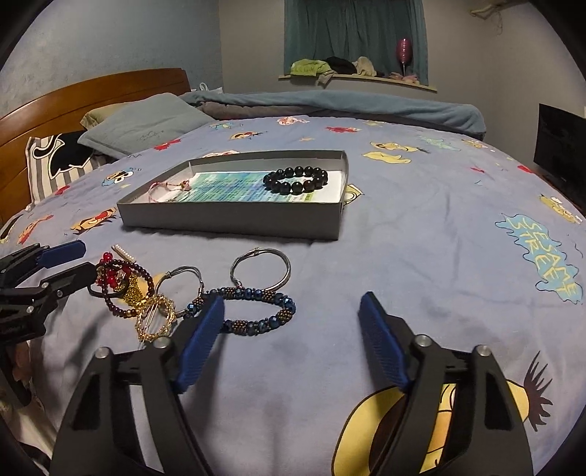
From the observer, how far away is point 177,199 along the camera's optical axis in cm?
31.0

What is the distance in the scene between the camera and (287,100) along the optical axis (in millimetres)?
1042

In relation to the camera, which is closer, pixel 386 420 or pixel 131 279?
pixel 386 420

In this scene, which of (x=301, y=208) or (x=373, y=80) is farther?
(x=373, y=80)

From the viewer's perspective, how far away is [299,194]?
27.7cm

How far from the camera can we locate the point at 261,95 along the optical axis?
3.602 ft

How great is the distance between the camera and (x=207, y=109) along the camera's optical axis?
113.6 centimetres

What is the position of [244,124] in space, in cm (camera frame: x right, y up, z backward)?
(-20.6, 52.0, -90.3)

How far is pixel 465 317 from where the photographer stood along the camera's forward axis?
0.10 meters

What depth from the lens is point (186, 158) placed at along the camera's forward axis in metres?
0.52

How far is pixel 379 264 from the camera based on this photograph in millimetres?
159

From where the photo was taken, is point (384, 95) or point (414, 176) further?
point (384, 95)

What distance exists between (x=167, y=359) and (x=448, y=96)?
2.59 meters

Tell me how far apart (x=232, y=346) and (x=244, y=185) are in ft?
0.83

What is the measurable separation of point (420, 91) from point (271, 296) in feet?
7.98

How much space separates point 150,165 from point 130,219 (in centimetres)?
36.7

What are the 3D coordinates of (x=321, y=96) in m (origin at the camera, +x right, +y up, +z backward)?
(0.164, 0.758, -1.005)

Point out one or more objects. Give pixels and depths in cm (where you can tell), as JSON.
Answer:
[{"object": "bed", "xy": [421, 256], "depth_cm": 16.0}, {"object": "blue beaded bracelet", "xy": [256, 311]}, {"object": "tray", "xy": [234, 219], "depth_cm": 20.1}]
